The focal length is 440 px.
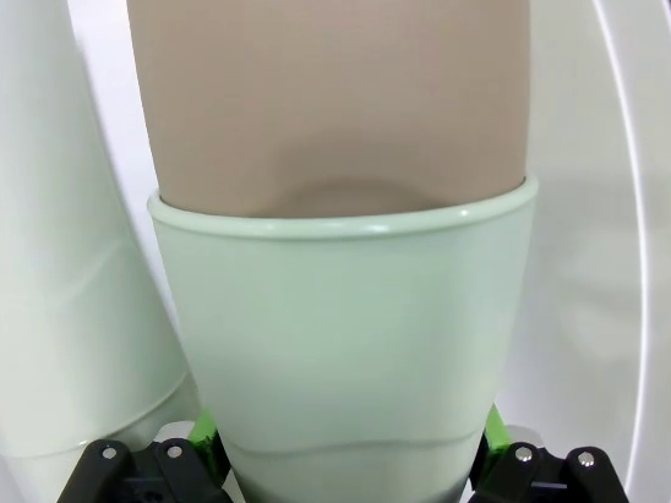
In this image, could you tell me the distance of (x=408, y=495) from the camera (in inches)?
3.12

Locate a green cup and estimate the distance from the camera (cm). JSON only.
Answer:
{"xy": [347, 346], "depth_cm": 6.1}

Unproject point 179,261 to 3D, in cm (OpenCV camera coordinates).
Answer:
(-2.4, 0.2, 6.4)

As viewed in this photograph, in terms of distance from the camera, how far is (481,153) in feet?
0.18

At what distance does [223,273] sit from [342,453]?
3.7cm

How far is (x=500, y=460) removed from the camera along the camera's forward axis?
8.5 centimetres

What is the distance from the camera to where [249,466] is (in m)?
0.08

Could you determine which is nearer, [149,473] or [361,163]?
[361,163]

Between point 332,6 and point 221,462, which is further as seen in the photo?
point 221,462

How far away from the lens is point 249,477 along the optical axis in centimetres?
8.6

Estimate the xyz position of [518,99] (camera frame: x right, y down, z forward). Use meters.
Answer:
(0.027, -0.022, 0.057)

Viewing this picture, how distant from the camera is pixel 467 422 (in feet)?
0.25

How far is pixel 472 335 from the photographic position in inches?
2.58

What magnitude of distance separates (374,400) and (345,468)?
0.058 ft

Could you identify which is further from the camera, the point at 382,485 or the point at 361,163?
the point at 382,485

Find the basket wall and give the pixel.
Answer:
(616,186)

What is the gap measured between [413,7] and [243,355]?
54 millimetres

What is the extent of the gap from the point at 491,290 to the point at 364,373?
0.02 meters

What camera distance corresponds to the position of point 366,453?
2.77 inches
